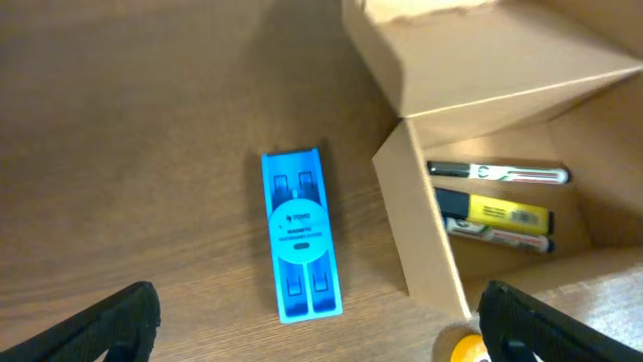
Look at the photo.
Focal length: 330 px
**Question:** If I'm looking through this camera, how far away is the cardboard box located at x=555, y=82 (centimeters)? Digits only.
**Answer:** 22.3

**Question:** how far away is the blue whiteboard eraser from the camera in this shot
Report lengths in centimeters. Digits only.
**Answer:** 27.2

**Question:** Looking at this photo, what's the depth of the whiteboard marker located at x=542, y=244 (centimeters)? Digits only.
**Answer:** 29.1

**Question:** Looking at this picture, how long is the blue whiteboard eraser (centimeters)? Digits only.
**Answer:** 14.3

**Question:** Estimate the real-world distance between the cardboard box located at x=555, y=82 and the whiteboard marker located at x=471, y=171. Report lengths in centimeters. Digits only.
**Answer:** 10.1

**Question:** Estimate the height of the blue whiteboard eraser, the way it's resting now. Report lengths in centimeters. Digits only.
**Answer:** 2.7

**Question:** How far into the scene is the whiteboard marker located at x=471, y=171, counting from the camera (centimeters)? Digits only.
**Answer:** 30.2

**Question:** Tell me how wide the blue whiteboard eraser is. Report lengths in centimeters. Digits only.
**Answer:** 5.0

